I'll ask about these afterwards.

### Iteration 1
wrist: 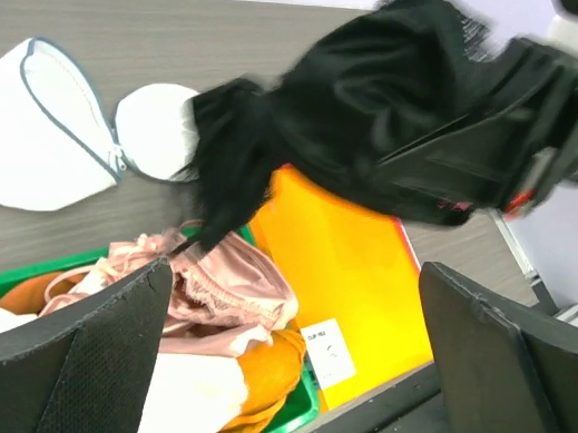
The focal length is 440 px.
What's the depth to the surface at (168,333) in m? About 0.407 m.
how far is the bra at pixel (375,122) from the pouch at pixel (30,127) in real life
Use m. About 0.375 m.
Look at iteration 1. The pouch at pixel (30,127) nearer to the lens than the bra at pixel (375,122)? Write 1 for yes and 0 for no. 0
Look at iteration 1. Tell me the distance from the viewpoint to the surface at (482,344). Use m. About 0.096 m.

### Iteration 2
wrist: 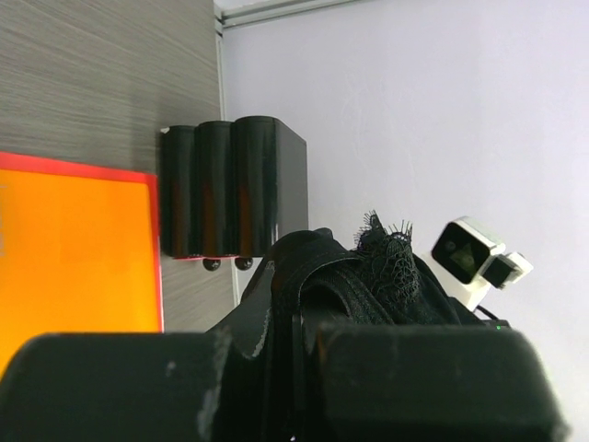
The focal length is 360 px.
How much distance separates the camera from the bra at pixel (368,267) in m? About 0.126 m.
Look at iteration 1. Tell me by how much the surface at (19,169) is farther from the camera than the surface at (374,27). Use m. About 0.234 m.
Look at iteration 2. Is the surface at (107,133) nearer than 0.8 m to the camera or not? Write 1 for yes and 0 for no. 1
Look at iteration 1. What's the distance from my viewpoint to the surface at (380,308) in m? About 0.592 m.
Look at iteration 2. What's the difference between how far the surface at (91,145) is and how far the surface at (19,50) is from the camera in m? About 0.077 m.
